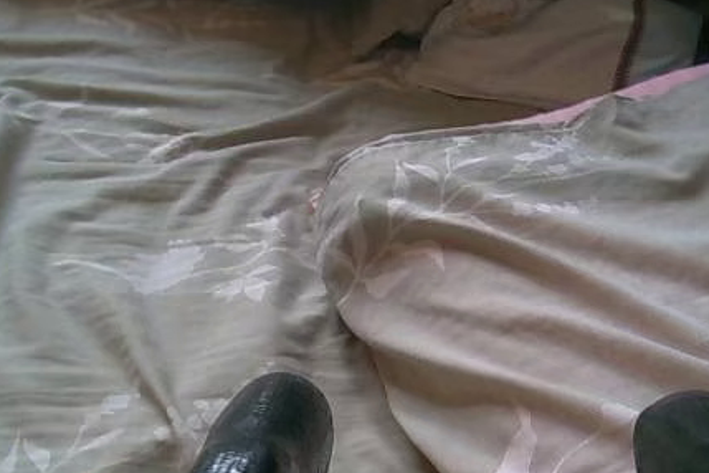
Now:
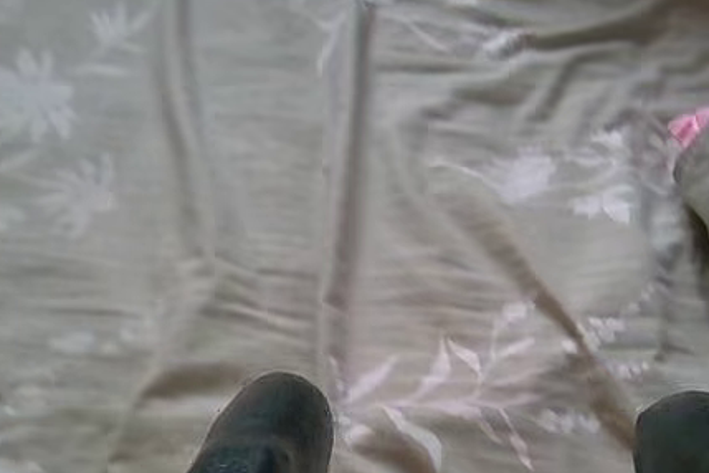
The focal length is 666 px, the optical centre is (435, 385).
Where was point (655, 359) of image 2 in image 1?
hidden
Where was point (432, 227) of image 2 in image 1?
[39, 325]
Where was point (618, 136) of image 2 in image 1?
[276, 220]
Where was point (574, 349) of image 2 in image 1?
[167, 436]
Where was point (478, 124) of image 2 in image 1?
[122, 222]
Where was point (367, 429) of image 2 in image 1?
out of view
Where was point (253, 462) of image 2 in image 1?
on the gripper
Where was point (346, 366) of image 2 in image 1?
out of view
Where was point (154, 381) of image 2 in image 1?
out of view
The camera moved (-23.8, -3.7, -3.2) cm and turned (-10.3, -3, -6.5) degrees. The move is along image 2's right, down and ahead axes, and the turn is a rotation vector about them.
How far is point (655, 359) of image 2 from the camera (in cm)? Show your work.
Match in image 1: hidden, so can't triangulate
Depth by eye ≈ 45.5 cm
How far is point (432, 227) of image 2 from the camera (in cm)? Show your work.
Match in image 1: (39, 325)
Lens distortion: small
With the camera's turn undone = (39, 325) rotated by (10.3, 3, 6.5) degrees = (87, 161)
Shift in x = 87 - 432 = -345 px
Pixels from centre = 87 - 435 = -348 px
Depth = (focal length * move right - pixels from centre * move ahead) / shift = (666 * (-23.8) - (-348) * (-3.2)) / (-345) = (-15850.8 - 1113.6) / (-345) = -16964.4 / (-345) = 49.2 cm
